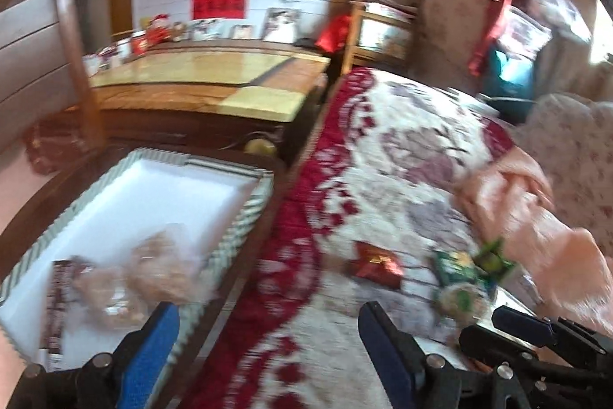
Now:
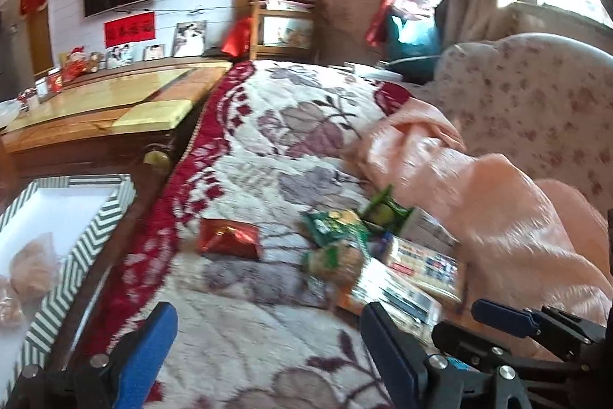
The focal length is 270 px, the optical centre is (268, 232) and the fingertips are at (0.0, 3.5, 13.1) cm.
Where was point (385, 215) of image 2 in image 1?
[494, 264]
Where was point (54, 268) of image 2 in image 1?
[194, 272]
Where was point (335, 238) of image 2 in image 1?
[456, 279]
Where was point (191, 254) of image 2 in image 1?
[338, 274]
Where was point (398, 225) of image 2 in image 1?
[500, 275]
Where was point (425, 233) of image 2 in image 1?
[520, 287]
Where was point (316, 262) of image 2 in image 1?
[450, 303]
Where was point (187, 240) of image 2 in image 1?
[329, 257]
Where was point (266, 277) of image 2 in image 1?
[407, 310]
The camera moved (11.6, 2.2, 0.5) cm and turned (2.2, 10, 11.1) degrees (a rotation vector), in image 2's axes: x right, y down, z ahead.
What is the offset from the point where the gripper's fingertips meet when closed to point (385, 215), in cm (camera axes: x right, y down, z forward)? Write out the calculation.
Match in image 1: (494, 264)
Lens distortion: too large to triangulate
Estimated depth ≈ 32.1 cm
Right of the camera ≈ 14.9 cm
Down from the camera ≈ -2.2 cm
From the fingertips = (right, down, depth) − fingertips = (14.9, -2.2, 32.1) − (0.0, 3.5, 13.1) = (14.9, -5.7, 19.0) cm
If I closed now, would that point be between the fingertips? no
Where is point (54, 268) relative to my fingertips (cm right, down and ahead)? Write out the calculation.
Match in image 1: (194, 272)
Lens distortion: too large to triangulate
Estimated depth ≈ 19.9 cm
Right of the camera ≈ -20.6 cm
Down from the camera ≈ 3.4 cm
From the fingertips = (right, down, depth) − fingertips = (-20.6, 3.4, 19.9) − (0.0, 3.5, 13.1) = (-20.6, -0.1, 6.8) cm
If I closed now, would that point be between the fingertips? no
